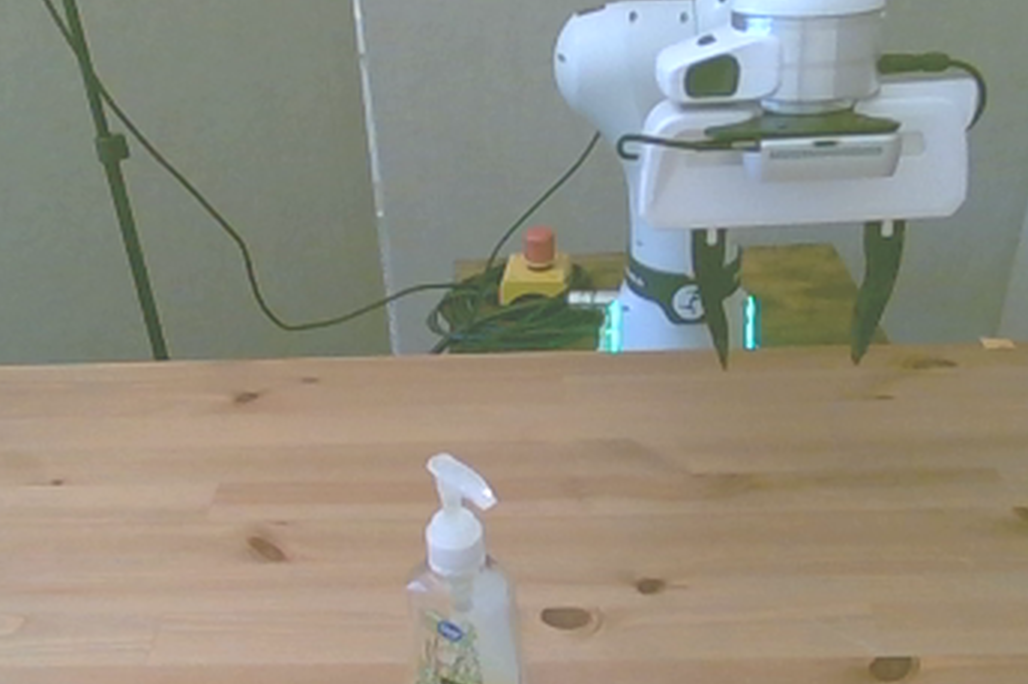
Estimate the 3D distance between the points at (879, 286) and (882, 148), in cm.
8.8
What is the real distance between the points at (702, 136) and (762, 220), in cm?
6.5
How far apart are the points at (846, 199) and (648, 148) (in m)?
0.124
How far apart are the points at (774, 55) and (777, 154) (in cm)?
6.6
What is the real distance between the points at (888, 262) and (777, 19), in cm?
16.9
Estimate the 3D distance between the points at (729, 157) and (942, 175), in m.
0.127
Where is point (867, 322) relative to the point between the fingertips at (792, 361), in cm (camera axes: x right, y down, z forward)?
4.2, -2.3, -2.5
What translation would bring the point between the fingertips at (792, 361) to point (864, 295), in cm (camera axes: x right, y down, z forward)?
3.7, -3.9, -3.4
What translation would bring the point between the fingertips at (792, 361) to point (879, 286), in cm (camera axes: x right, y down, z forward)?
4.6, -4.5, -3.7
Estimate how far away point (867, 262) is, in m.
0.734
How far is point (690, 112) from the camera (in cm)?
68.1
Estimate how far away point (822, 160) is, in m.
0.699
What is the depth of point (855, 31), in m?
0.645
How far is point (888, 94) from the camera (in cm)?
68.3
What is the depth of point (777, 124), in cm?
68.3
